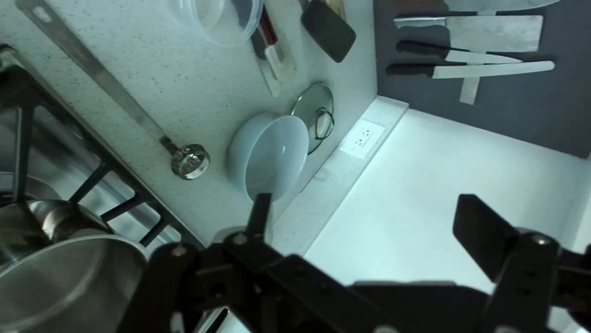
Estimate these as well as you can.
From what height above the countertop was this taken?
0.408 m
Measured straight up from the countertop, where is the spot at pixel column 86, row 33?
0.000 m
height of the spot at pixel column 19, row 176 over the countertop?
0.039 m
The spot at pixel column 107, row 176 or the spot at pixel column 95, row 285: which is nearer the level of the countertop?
the spot at pixel column 107, row 176
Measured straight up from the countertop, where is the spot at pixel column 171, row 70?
0.000 m
